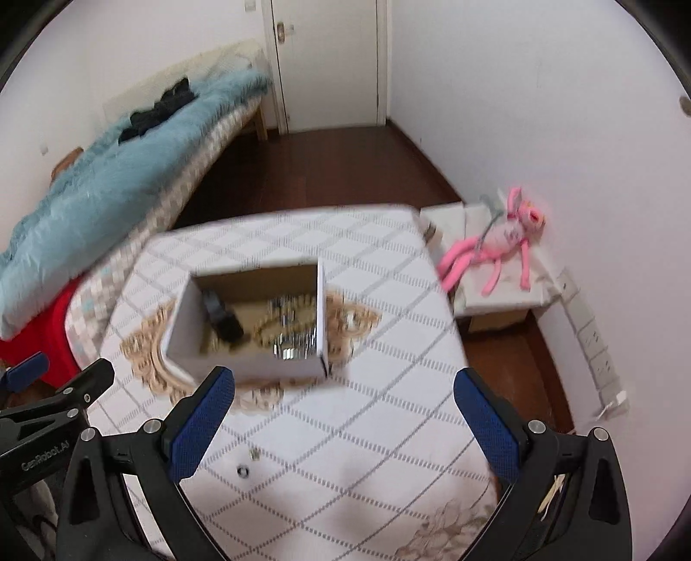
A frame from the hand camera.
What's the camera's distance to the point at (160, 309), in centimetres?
Approximately 35.7 centimetres.
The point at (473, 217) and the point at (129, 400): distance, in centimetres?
Roughly 100.7 centimetres.
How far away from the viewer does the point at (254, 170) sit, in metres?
I'd say 1.544 metres.
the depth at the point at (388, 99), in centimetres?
Around 179.3 centimetres.
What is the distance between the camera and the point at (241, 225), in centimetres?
I'd say 46.9 centimetres.
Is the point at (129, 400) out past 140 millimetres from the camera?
Yes
